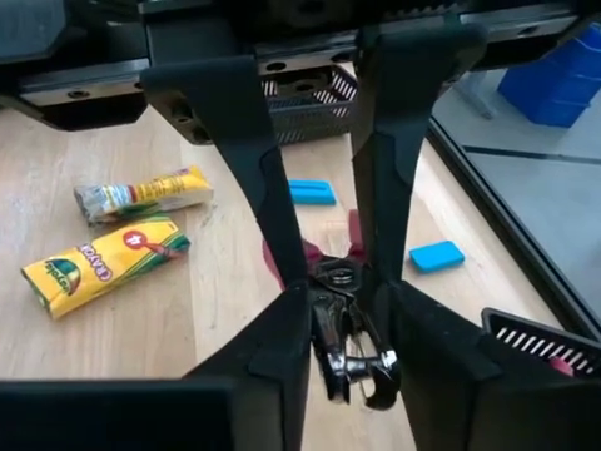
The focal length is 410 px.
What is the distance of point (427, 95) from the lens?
0.11m

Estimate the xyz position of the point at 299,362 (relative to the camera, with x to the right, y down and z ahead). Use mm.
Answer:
(0, 25, 74)

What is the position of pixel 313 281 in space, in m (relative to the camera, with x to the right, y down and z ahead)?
(0.004, 0.016, 0.118)

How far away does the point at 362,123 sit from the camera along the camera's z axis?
12.7cm

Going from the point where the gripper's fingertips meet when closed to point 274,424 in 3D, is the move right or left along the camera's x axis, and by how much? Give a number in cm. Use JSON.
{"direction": "left", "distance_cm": 1.6}

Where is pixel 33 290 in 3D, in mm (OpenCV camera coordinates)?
(-165, 40, 252)

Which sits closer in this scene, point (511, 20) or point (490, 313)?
point (511, 20)

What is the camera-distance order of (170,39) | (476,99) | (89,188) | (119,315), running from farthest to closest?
(476,99) > (89,188) > (119,315) > (170,39)

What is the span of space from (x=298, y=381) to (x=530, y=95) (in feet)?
11.41

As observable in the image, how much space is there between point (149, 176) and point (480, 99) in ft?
10.01

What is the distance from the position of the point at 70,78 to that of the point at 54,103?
0.01m

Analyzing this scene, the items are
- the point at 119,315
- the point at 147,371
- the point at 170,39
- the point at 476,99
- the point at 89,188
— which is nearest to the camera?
the point at 170,39

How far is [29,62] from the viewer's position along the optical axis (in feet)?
0.34

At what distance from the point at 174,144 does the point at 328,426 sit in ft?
0.91

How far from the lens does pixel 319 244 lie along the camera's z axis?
1.112ft

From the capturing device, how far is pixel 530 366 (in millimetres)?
62

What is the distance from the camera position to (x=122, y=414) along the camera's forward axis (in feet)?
0.12

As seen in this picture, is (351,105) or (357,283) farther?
(351,105)

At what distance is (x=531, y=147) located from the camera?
266.8 centimetres

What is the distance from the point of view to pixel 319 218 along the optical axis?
0.36 meters

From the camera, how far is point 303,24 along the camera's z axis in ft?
0.37

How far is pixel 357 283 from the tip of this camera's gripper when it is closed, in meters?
0.01

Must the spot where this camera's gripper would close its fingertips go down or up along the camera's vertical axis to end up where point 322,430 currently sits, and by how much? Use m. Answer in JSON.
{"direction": "down", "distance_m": 0.099}

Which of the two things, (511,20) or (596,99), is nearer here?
(511,20)

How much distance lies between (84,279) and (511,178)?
2.49m

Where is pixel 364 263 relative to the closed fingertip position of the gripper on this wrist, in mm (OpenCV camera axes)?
(7, -8, 16)

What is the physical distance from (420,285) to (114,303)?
0.23 m
